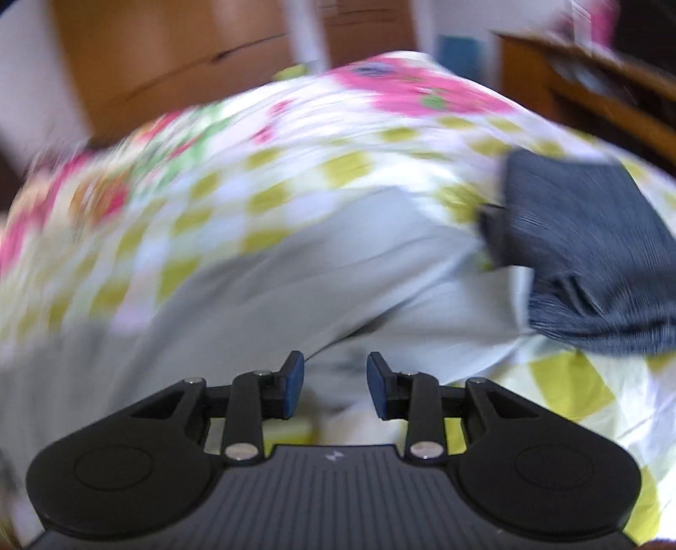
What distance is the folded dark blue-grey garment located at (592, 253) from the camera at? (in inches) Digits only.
7.4
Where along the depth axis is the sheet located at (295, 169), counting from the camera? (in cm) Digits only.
41.4
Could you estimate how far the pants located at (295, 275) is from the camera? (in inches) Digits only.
10.9
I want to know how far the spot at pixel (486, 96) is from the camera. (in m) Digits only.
0.596
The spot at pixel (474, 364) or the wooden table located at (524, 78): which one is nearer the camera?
spot at pixel (474, 364)
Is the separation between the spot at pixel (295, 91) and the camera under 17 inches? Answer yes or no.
No.
